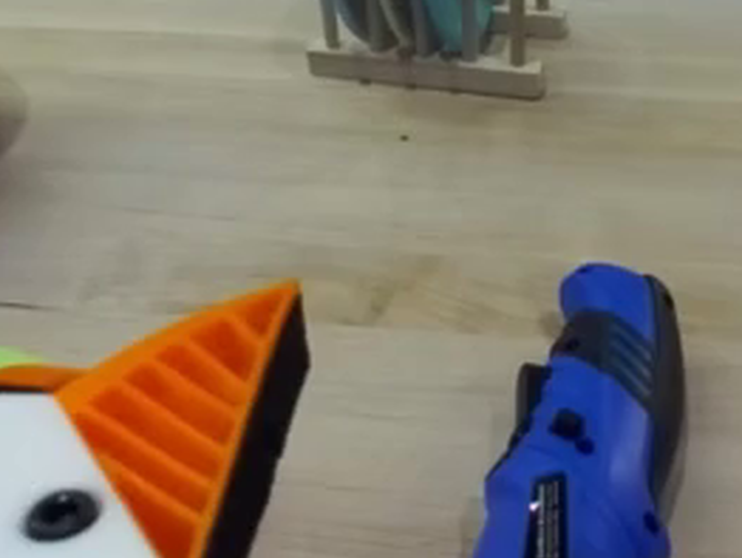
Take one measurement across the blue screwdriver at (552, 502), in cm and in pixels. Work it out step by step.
True size ≈ 5.5 cm
Edges: (484, 486), (666, 529)
Size in pixels = sqrt((666 - 484)^2 + (529 - 486)^2) = 187 px
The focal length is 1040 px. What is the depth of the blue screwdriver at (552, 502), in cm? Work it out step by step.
Distance from the camera = focal length * true size / size in pixels = 1040 * 5.5 / 187 = 30.6 cm
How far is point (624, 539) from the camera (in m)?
0.292
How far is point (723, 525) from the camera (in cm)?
33.8
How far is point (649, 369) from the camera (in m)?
0.344
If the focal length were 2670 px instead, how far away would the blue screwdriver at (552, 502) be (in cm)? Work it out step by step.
Distance from the camera = focal length * true size / size in pixels = 2670 * 5.5 / 187 = 78.5 cm
